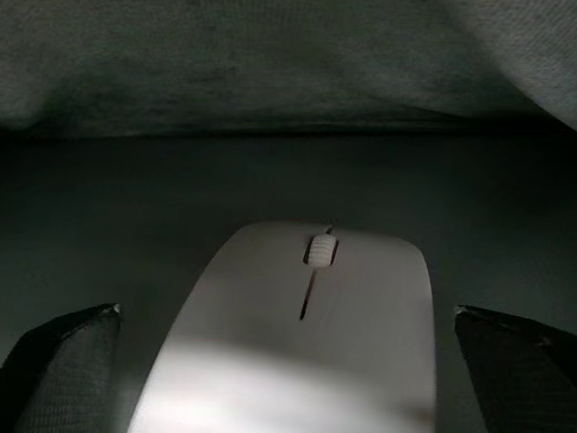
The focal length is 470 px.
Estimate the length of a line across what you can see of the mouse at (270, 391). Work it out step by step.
True size: about 5.7 cm
Endpoints: (143, 391), (434, 391)
Size in the image = 434 - 143 = 291 px
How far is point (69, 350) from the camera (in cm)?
8.0
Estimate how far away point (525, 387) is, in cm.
7.8
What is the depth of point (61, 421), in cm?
7.4
